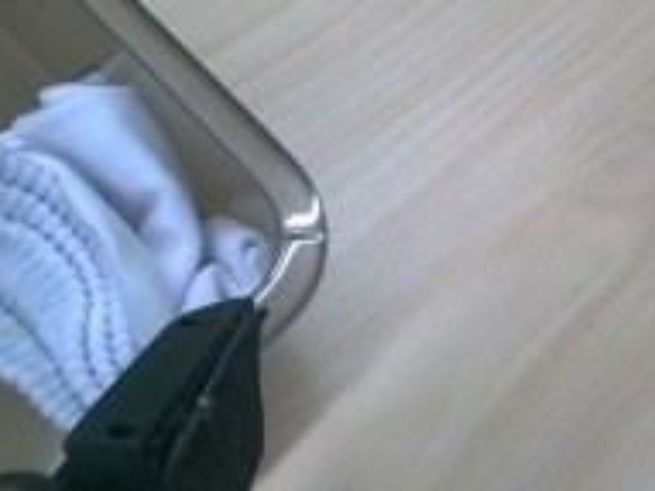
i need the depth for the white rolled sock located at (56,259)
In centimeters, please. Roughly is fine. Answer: Roughly 16 cm
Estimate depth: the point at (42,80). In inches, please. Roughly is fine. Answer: Roughly 10 in
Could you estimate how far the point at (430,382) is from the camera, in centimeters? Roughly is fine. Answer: Roughly 22 cm
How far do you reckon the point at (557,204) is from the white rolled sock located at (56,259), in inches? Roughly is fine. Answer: Roughly 6 in
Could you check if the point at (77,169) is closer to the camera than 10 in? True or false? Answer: True
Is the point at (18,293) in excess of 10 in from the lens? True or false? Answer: False
